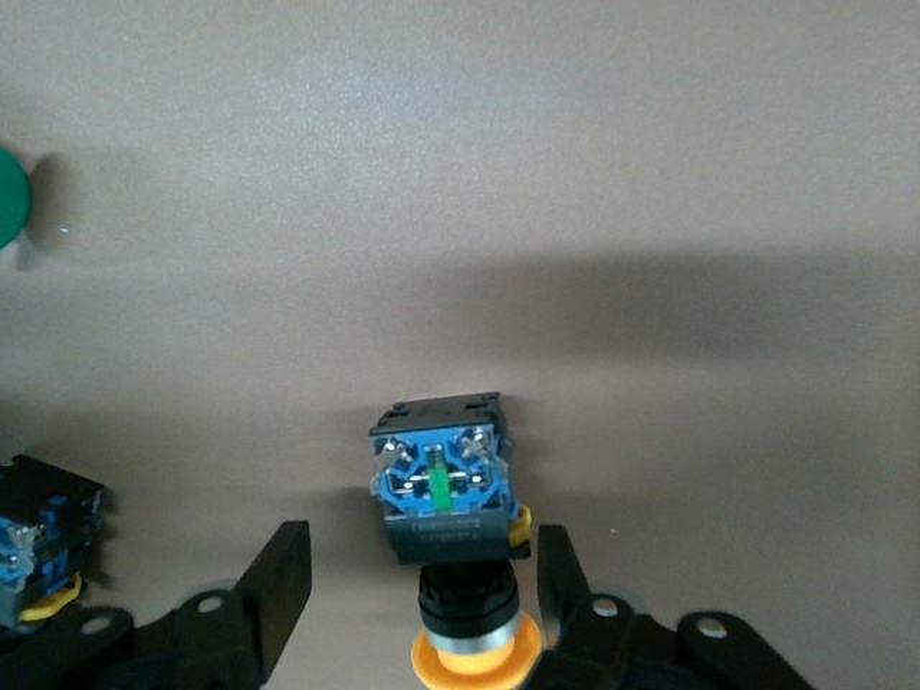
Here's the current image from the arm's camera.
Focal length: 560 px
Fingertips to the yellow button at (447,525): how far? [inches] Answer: 1.1 in.
